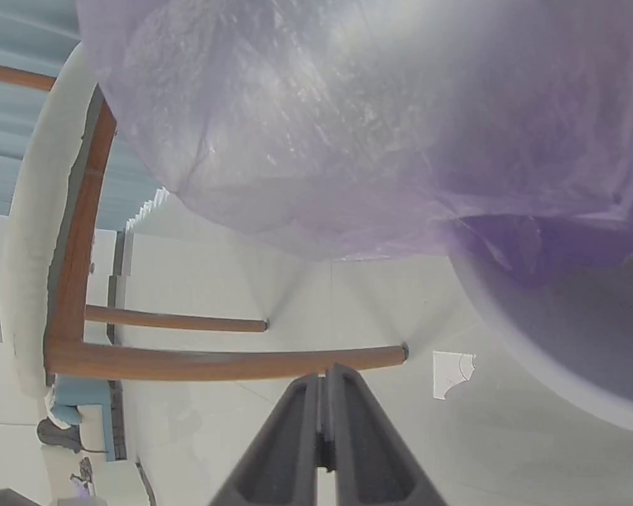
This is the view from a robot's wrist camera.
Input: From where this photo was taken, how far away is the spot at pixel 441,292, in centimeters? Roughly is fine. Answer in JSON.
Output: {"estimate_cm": 40}
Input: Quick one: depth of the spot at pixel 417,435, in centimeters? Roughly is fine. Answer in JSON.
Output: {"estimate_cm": 41}
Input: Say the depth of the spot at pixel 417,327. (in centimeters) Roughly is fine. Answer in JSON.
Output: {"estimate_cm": 42}
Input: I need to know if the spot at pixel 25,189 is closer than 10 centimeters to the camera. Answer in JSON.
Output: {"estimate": false}
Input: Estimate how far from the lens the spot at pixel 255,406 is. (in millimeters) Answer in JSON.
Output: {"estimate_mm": 738}
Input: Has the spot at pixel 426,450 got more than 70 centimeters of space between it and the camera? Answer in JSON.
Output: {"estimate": false}
